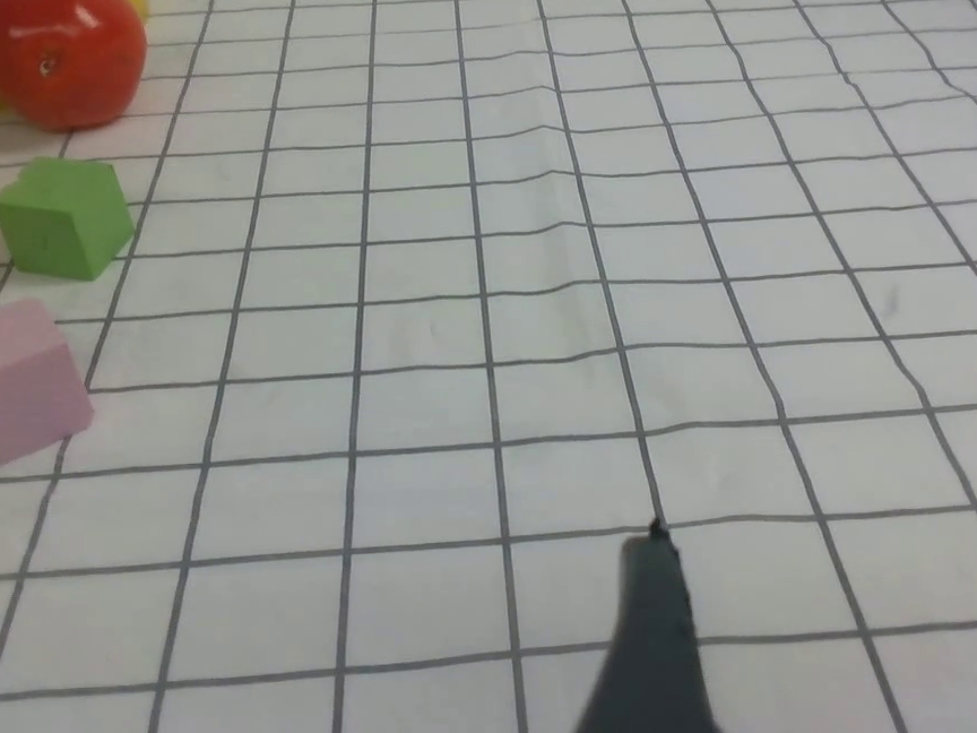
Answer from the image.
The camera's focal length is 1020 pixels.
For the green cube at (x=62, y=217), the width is 49 mm.
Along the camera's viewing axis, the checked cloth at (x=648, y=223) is 440 mm out.
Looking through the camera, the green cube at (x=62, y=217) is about 401 mm away.
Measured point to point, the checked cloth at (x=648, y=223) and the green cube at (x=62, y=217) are 238 mm apart.
